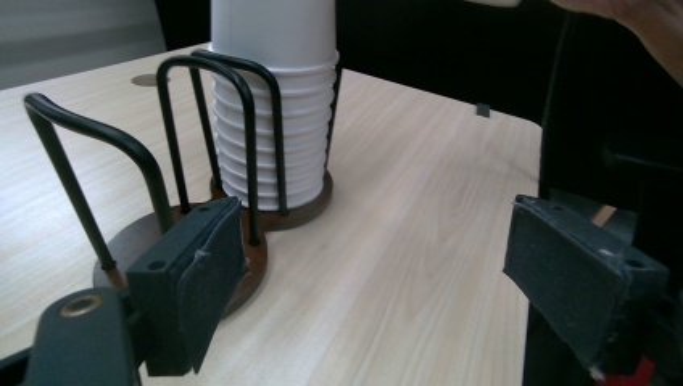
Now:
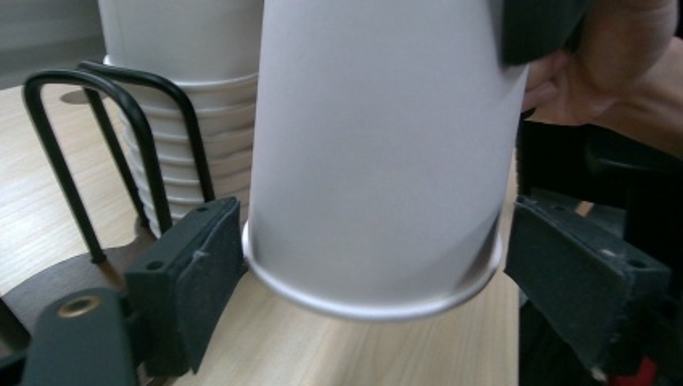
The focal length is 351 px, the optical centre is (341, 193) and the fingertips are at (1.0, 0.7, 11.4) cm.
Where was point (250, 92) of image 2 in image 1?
[324, 78]
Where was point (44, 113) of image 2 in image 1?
[167, 92]
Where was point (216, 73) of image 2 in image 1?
[302, 61]
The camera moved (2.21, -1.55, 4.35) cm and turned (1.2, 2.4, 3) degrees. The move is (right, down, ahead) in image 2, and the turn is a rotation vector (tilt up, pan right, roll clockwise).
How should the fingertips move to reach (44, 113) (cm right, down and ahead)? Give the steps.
In image 1: (167, 92)
Lens distortion: small
Corrected for the turn = (167, 92) rotated by (-1.2, -2.4, -3) degrees = (144, 108)
Parallax in x = 144 - 44 = 100 px
Pixels from centre = 144 - 341 = -197 px
Depth = (focal length × move right - pixels from centre × move ahead) / parallax = (351 × 2.21 - (-197) × 4.35) / 100 = (775.71 - (-856.95)) / 100 = 1632.66 / 100 = 16.3 cm
Right of the camera ≈ -14.0 cm
Down from the camera ≈ -3.8 cm
From the fingertips = (right, down, depth) - fingertips = (-14.0, -3.8, 16.3) - (1.0, 0.7, 11.4) = (-15.0, -4.5, 4.9) cm
Between the fingers? no
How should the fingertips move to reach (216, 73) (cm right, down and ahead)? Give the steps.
In image 1: (302, 61)
Lens distortion: small
Corrected for the turn = (302, 61) rotated by (-1.2, -2.4, -3) degrees = (281, 71)
Parallax in x = 281 - 216 = 65 px
Pixels from centre = 281 - 341 = -60 px
Depth = (focal length × move right - pixels from centre × move ahead) / parallax = (351 × 2.21 - (-60) × 4.35) / 65 = (775.71 - (-261)) / 65 = 1036.71 / 65 = 15.9 cm
Right of the camera = (x - centre x) × depth / focal length = (216 - 341) × 15.9 / 351 = -5.7 cm
Down from the camera = (y - centre y) × depth / focal length = (73 - 193) × 15.9 / 351 = -5.4 cm
From the fingertips = (right, down, depth) - fingertips = (-5.7, -5.4, 15.9) - (1.0, 0.7, 11.4) = (-6.7, -6.1, 4.5) cm
Between the fingers? no
